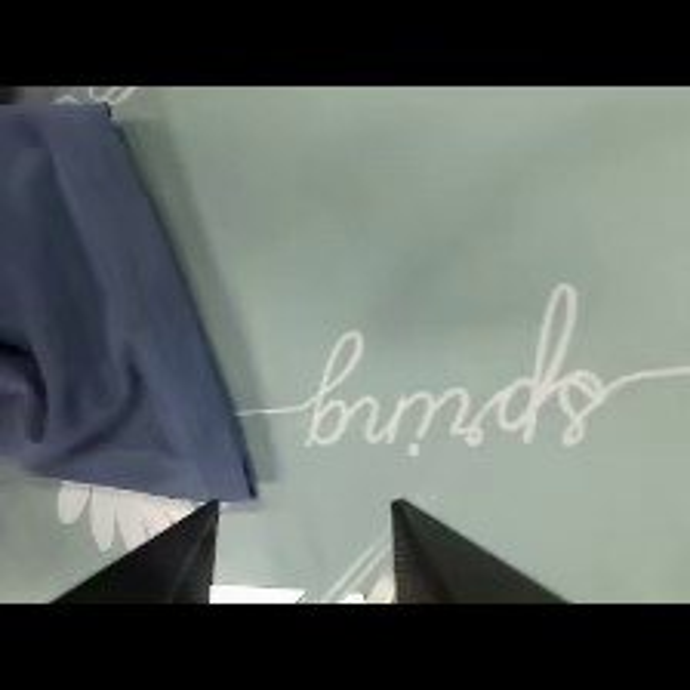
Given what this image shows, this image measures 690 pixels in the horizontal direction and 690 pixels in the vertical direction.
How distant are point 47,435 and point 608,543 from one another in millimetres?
229

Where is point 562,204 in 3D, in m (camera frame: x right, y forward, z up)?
(0.074, 0.200, 0.051)

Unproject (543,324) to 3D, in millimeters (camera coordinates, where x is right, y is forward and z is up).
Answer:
(73, 212, 18)

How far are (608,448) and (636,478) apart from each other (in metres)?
0.012

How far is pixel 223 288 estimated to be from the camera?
26.6 cm

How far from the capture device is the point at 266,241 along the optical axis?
25.1 cm

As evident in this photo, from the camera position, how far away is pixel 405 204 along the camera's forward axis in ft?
0.730

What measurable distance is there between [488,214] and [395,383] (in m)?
0.064

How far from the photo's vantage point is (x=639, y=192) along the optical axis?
19.0 centimetres

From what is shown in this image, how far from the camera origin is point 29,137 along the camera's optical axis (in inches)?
10.72

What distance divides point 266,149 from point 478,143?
0.073 meters

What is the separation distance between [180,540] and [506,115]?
0.147 metres

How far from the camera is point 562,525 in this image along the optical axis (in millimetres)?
228

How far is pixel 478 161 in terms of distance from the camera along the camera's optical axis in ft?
0.682

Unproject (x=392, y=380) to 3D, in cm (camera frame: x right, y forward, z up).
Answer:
(3.2, 24.2, 0.1)

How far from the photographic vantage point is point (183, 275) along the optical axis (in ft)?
0.901

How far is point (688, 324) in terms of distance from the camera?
0.193m

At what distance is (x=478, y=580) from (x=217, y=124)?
0.591 feet
